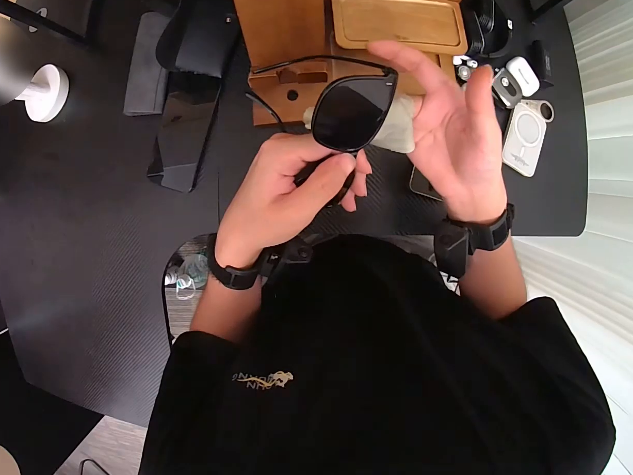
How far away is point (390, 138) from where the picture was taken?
24.2 cm

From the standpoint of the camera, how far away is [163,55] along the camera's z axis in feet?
1.134

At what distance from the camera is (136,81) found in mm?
356

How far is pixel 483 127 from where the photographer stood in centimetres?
18.3

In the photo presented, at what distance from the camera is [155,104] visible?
36.8cm

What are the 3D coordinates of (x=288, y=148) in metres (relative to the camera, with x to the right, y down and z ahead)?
(-0.019, -0.062, 0.215)

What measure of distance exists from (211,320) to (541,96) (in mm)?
561

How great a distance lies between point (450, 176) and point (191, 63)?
35.2cm

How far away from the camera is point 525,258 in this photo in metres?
0.659

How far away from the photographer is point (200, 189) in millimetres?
404

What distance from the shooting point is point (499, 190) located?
0.245 meters

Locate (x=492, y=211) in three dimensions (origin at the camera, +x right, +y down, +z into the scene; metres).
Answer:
(0.163, -0.023, 0.262)

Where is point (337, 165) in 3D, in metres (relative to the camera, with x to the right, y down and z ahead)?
(0.015, -0.051, 0.219)

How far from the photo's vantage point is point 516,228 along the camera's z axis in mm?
651

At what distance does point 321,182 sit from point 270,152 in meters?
0.043
